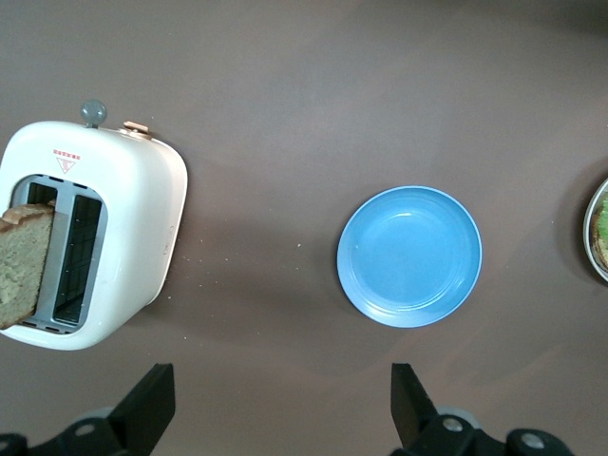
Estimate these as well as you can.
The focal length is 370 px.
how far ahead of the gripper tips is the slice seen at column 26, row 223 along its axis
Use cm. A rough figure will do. 15 cm from the fingertips.
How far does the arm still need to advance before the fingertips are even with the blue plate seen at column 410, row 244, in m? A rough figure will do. Looks like 0.36 m.
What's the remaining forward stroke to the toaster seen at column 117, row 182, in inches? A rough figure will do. 7 in or so.
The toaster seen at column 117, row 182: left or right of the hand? Left, that's it.
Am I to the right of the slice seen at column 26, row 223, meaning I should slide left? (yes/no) yes
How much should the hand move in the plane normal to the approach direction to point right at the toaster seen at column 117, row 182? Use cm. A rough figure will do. It's 17 cm left and 9 cm up.
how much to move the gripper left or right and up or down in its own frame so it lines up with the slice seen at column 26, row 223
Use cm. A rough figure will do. Go 23 cm left and 6 cm up.
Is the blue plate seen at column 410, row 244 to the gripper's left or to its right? It's right for the blue plate seen at column 410, row 244.
